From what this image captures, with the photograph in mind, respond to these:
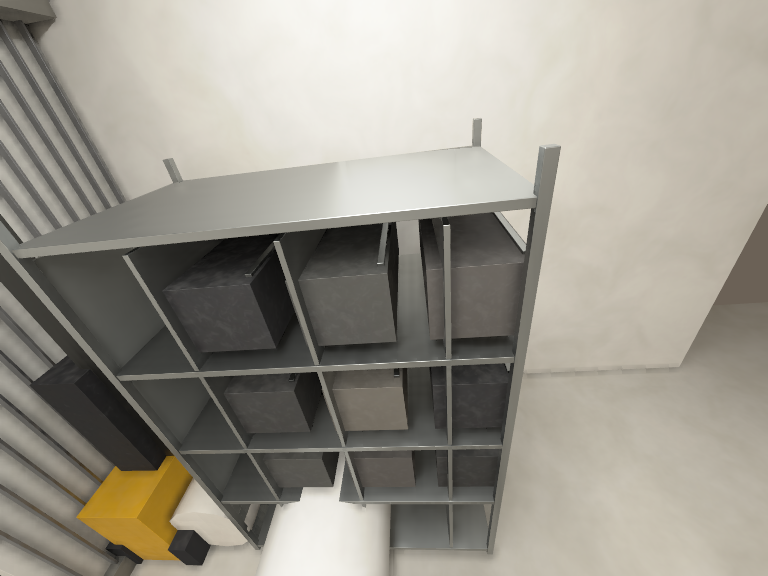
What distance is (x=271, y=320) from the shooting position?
95.6 cm

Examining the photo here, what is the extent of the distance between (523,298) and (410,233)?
1.282 metres

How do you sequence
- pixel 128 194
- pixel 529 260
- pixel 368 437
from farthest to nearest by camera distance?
pixel 128 194 > pixel 368 437 > pixel 529 260

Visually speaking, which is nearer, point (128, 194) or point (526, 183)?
point (526, 183)

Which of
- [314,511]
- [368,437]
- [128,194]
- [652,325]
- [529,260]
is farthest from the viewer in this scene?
[652,325]

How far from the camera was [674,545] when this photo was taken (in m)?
1.585

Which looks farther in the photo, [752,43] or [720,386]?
[720,386]

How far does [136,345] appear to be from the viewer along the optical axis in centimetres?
111.6

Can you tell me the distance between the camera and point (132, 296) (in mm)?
1115

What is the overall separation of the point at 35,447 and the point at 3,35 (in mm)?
1877

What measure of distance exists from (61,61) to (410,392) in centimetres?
240.7

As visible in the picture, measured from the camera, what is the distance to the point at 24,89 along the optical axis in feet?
4.861

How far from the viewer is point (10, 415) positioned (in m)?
1.345

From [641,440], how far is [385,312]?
225.4 cm

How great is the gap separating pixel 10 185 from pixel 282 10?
4.830ft

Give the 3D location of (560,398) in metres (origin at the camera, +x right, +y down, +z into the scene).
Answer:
(1.350, 0.845, 2.369)

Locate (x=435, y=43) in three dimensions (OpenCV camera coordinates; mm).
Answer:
(244, -1159, 1468)

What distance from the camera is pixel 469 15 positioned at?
1.408m

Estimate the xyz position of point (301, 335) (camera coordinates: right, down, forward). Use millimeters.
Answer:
(-289, 167, 1086)

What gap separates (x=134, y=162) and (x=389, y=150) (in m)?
1.516

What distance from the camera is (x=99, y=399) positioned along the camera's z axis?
1.411 meters

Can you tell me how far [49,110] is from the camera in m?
1.555

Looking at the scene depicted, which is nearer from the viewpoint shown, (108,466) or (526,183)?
(526,183)
